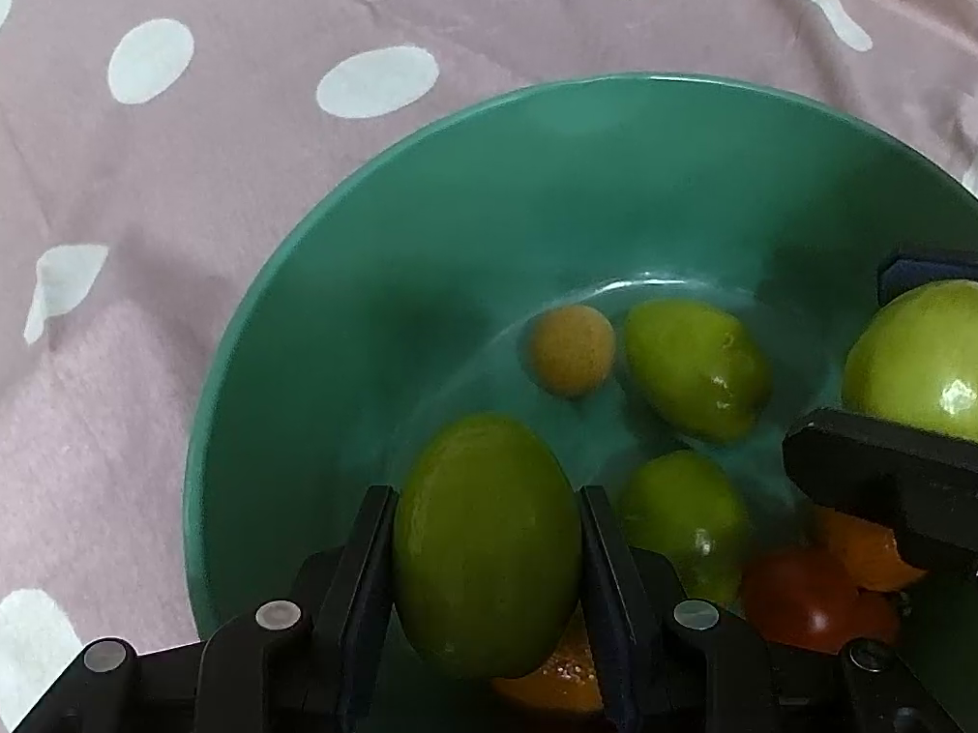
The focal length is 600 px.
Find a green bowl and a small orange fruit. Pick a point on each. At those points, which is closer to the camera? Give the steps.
Green bowl: pixel (397, 228), depth ~ 15.7 cm
Small orange fruit: pixel (573, 351), depth ~ 17.8 cm
Depths: 15.7 < 17.8
Closer to the camera: green bowl
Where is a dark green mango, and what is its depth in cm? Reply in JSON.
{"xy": [484, 542], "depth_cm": 9.3}
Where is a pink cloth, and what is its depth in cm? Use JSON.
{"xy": [156, 55], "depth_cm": 33.0}
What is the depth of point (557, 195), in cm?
17.5
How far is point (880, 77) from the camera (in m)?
0.29
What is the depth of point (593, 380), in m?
0.18
